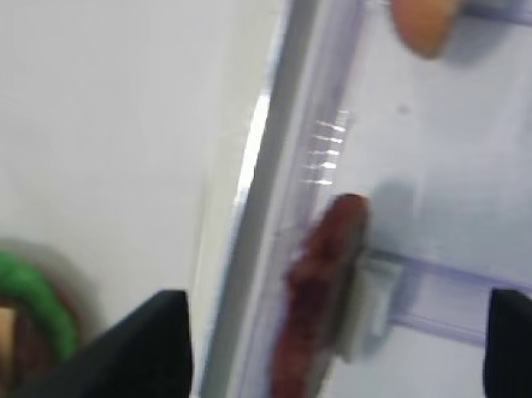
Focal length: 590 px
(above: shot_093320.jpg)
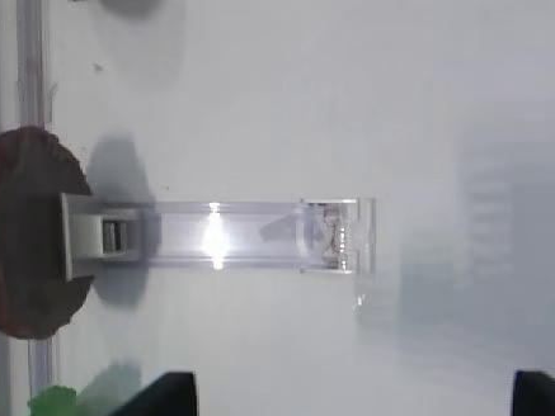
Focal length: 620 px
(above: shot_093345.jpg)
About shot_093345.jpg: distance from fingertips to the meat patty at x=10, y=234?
Estimated at 7.1 inches.
